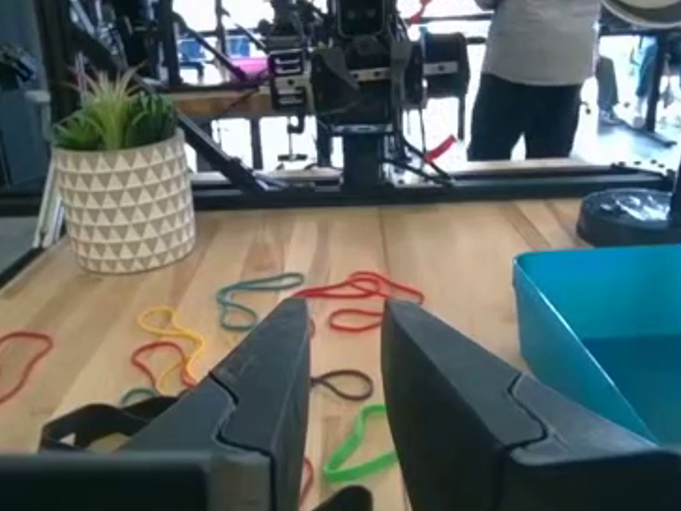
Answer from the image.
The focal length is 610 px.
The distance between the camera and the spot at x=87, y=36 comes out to 0.682 m.
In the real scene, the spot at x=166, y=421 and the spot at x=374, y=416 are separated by 0.332 m, point to point.
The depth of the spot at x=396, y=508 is 0.318 m.
